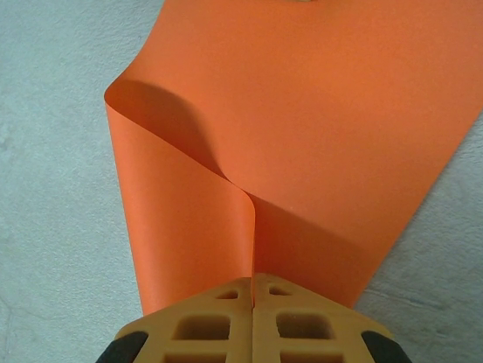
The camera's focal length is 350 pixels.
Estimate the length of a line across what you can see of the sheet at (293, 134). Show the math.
True size ≈ 10.5 cm
Edges: (111, 141), (468, 129)
Apparent size = √((468 − 111)² + (141 − 129)²) = 357 px
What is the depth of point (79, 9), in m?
0.133
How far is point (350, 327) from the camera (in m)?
0.065
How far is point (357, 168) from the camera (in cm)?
8.5
